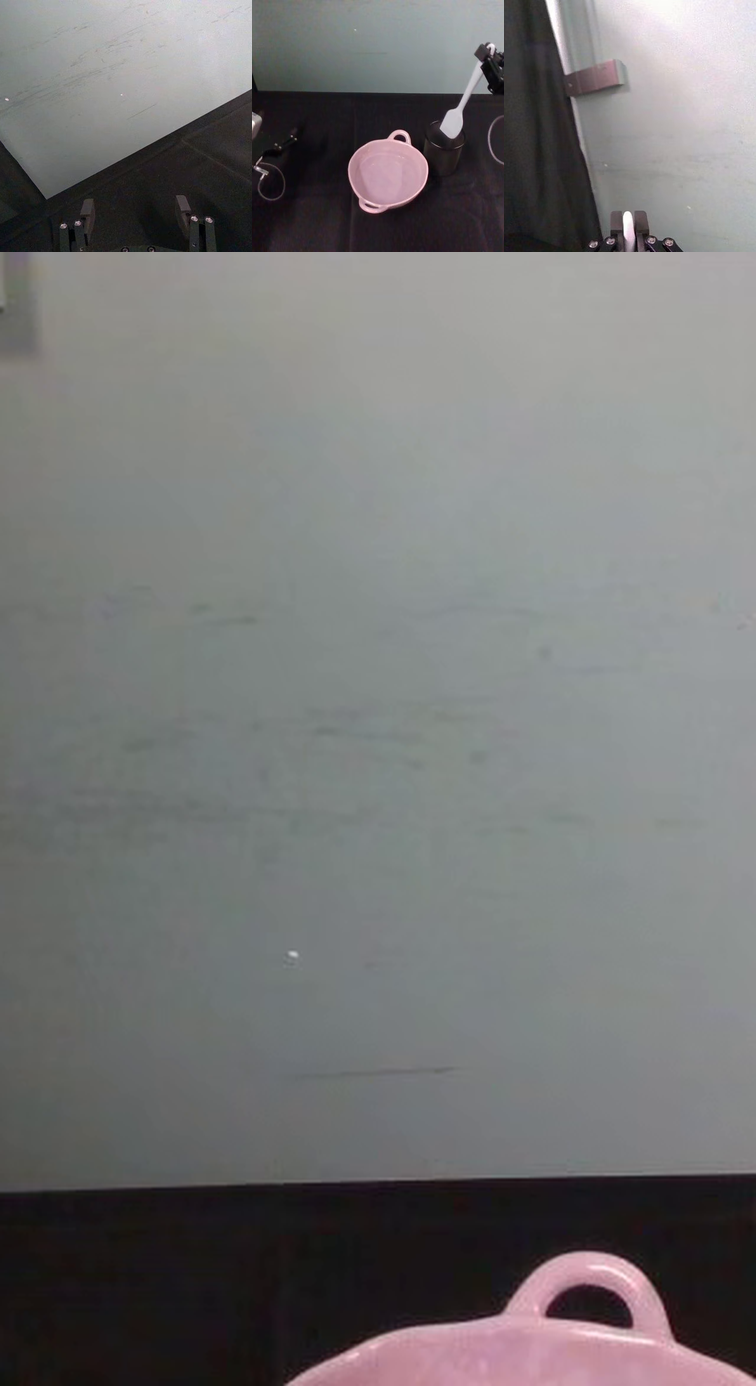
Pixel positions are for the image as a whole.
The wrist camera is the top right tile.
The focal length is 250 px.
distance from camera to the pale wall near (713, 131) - 74.2 cm
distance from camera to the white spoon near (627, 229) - 14.5 cm
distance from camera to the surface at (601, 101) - 94.3 cm
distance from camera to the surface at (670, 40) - 75.9 cm
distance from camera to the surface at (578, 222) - 101.6 cm
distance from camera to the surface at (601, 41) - 89.3 cm
